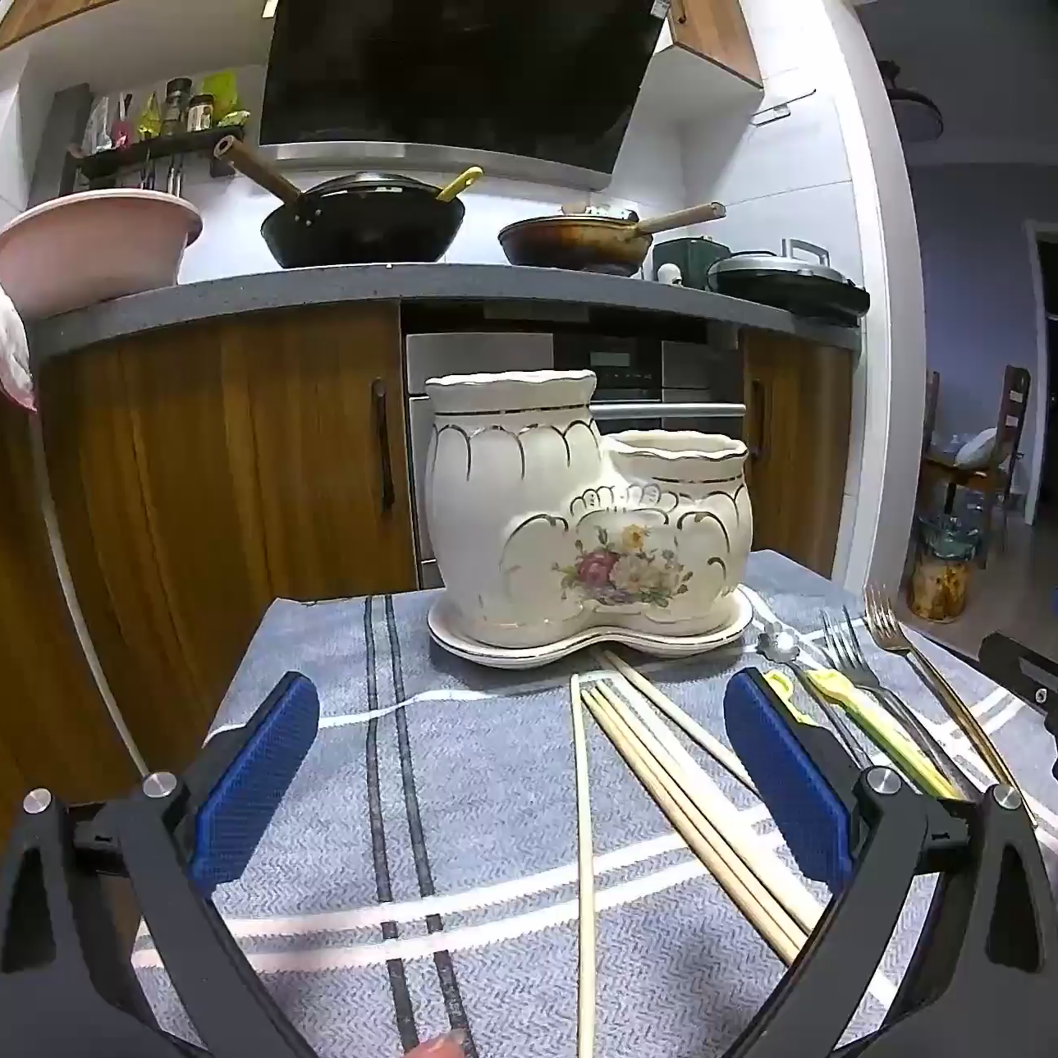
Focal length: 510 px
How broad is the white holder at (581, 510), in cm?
16.3
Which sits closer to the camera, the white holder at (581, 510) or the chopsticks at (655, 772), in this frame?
chopsticks
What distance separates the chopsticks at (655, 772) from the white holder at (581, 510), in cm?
12.0
